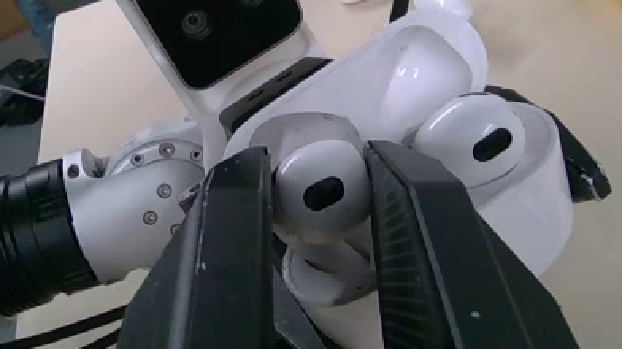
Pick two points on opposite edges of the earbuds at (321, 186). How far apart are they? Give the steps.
True span ≈ 1.7 cm
Edge pixels: (318, 142), (325, 242)
Span in pixels = √((325 − 318)² + (242 − 142)²) = 100 px
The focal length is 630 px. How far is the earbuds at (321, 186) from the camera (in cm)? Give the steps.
Depth = focal length × true span / span in pixels = 630 × 1.7 / 100 = 10.7 cm
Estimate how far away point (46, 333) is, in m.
0.293
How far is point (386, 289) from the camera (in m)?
0.081
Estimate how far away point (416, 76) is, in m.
0.123
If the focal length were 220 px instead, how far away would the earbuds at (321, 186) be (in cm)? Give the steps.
Depth = focal length × true span / span in pixels = 220 × 1.7 / 100 = 3.7 cm
